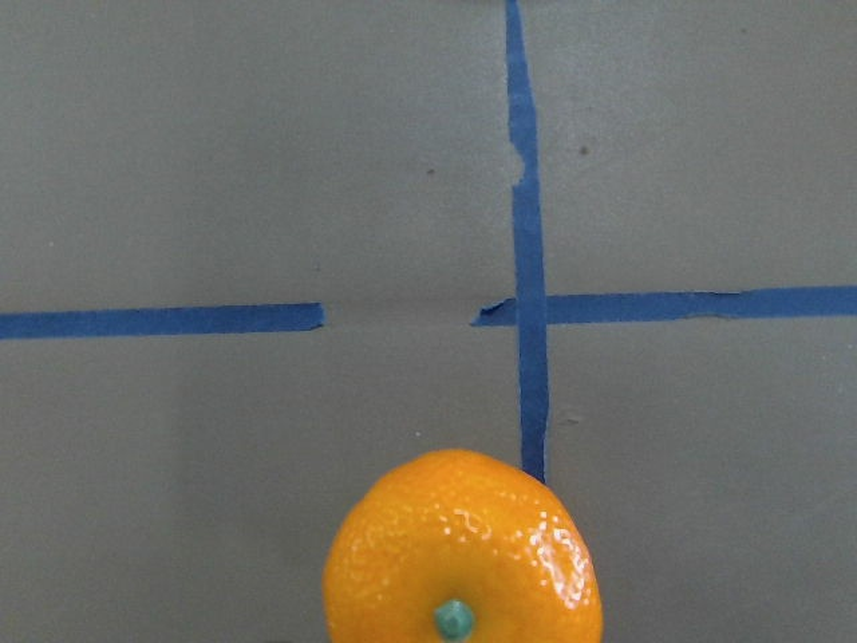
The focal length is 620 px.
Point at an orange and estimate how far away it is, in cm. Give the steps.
Location: (459, 548)
Edge pixels: (332, 546), (585, 546)
Apparent size = 585 - 332 = 253 px
Actual size ≈ 6.6 cm
Depth = focal length * actual size / apparent size = 620 * 6.6 / 253 = 16.2 cm
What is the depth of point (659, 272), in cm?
21.1
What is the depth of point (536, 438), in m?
0.20
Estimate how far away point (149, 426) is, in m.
0.22
